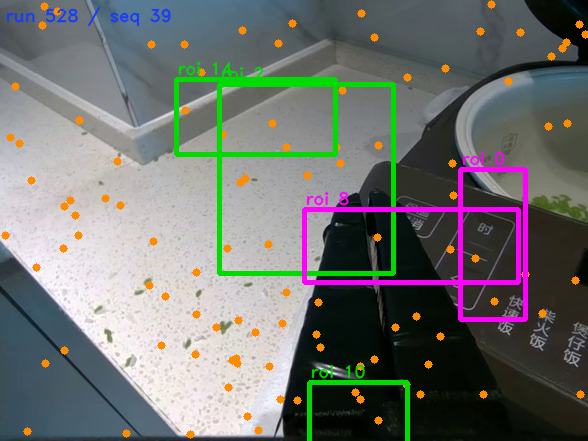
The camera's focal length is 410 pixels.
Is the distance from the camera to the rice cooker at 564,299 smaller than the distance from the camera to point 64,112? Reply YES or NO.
YES.
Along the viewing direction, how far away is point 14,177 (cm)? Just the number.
56.1
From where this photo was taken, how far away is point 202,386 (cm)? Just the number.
33.0
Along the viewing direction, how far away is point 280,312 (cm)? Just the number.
37.2
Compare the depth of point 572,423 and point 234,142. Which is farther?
point 234,142
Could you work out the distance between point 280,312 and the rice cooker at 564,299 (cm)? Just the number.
26.8
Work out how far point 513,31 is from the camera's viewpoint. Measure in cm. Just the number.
54.0
